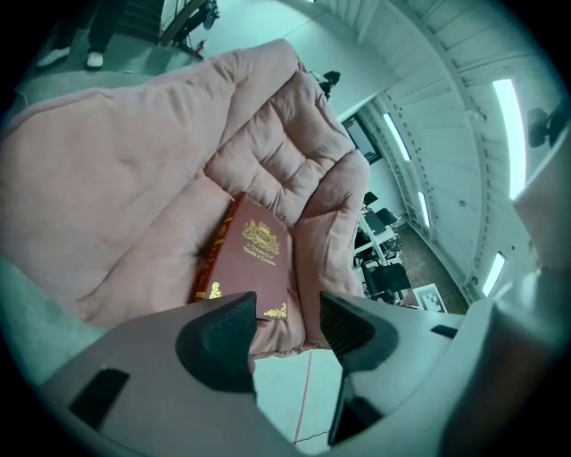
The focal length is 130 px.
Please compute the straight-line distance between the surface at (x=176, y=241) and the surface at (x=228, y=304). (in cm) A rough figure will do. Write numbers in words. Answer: Nineteen centimetres.
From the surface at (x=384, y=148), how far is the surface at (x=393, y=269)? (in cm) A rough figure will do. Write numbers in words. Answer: Three hundred sixty-three centimetres.
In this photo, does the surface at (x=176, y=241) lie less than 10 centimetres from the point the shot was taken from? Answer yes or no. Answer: No.
